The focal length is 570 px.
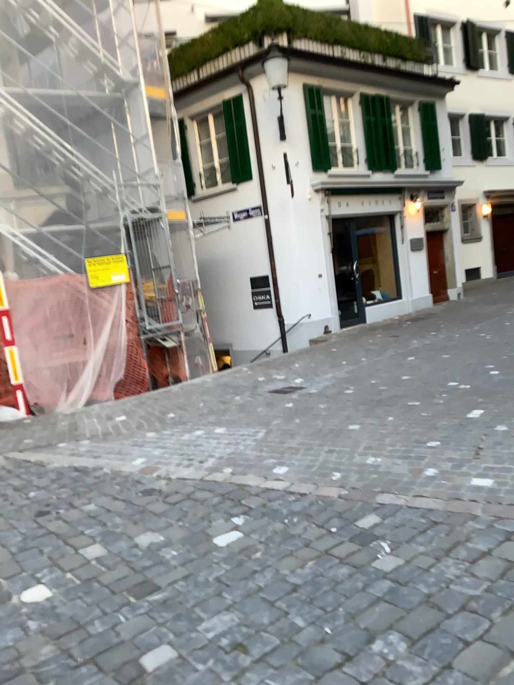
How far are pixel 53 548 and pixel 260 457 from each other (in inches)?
69.1

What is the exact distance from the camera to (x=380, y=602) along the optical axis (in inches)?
92.5

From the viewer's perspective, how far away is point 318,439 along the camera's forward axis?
15.8 feet

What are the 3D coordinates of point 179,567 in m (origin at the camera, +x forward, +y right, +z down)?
(2.90, -0.39, 1.19)

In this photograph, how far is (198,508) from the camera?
3652mm

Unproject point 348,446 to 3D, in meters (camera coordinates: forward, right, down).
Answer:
(4.48, 0.73, 0.89)

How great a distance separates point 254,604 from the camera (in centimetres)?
245

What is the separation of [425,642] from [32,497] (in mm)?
3152

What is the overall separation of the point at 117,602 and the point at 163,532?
0.73 m

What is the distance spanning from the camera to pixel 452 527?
292cm

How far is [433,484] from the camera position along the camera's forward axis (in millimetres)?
3490

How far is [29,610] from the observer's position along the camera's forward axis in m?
2.65

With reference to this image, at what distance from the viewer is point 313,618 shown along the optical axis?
230cm

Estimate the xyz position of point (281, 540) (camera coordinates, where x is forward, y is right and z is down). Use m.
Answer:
(3.04, 0.14, 1.11)

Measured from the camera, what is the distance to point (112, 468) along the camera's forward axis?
473 cm
